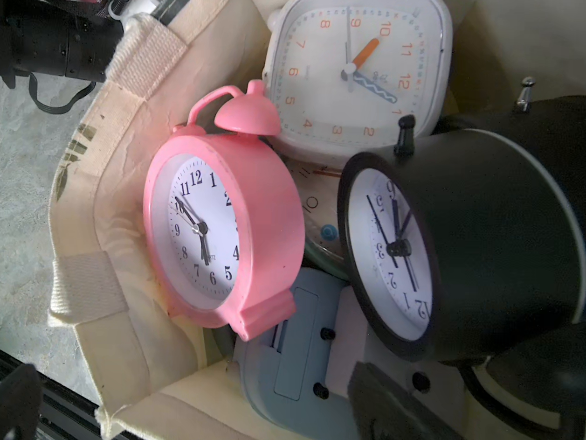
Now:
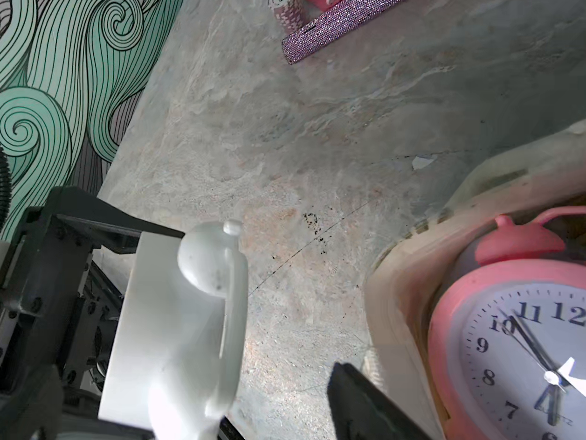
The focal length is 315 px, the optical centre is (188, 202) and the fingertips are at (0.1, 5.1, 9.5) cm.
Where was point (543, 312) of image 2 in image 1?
[188, 184]
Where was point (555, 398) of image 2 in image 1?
[205, 245]
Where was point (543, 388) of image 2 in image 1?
[199, 241]
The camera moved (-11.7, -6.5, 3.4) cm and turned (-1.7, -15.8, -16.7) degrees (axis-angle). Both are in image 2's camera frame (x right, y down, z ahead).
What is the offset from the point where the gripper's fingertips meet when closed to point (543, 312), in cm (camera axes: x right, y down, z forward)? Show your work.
Match in image 1: (188, 184)
Lens distortion: small
With the camera's turn undone = (188, 184) rotated by (1.7, 15.8, 16.7) degrees = (283, 188)
Disparity in x = 283 − 543 = -260 px
Pixels from centre = 283 − 188 = 95 px
Depth = (focal length × move right − pixels from centre × move ahead) / disparity = (315 × (-11.7) − 95 × 3.4) / (-260) = (-3685.5 − 323) / (-260) = -4008.5 / (-260) = 15.4 cm
Right of the camera ≈ 17.4 cm
Down from the camera ≈ 5.1 cm
Offset = (right, down, depth) − fingertips = (17.4, 5.1, 15.4) − (0.1, 5.1, 9.5) = (17.3, 0.0, 5.9) cm
Between the fingers? no
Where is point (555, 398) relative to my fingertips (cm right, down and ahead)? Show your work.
Match in image 1: (205, 245)
Lens distortion: small
With the camera's turn undone = (205, 245) rotated by (1.7, 15.8, 16.7) degrees = (282, 254)
Disparity in x = 282 − 555 = -273 px
Pixels from centre = 282 − 188 = 94 px
Depth = (focal length × move right − pixels from centre × move ahead) / disparity = (315 × (-11.7) − 94 × 3.4) / (-273) = (-3685.5 − 319.6) / (-273) = -4005.1 / (-273) = 14.7 cm
Right of the camera ≈ 17.2 cm
Down from the camera ≈ 8.6 cm
Offset = (right, down, depth) − fingertips = (17.2, 8.6, 14.7) − (0.1, 5.1, 9.5) = (17.1, 3.5, 5.2) cm
Between the fingers? no
